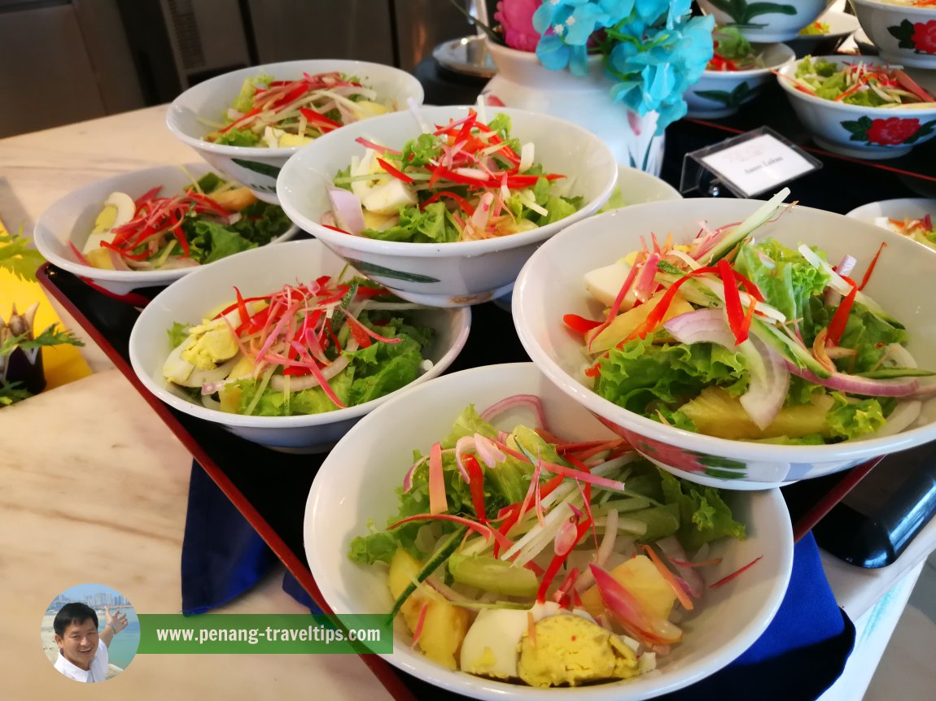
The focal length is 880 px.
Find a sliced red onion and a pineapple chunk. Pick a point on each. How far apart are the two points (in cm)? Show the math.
Sliced red onion: pixel (865, 383), depth ≈ 34.3 cm
Pineapple chunk: pixel (741, 426), depth ≈ 34.7 cm
Gap in the image plane ≈ 5.0 cm
Depth gap = 34.7 - 34.3 = 0.4 cm
Distance = √(gap in the image plane² + depth gap²) = √(5.0² + 0.4²) = 5.0 cm
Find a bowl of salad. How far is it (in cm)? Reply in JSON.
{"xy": [445, 195], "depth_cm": 48.1}
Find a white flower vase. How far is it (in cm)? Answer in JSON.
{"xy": [575, 105], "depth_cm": 55.8}
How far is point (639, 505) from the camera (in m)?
0.39
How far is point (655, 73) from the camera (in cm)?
52.0
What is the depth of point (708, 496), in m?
0.37
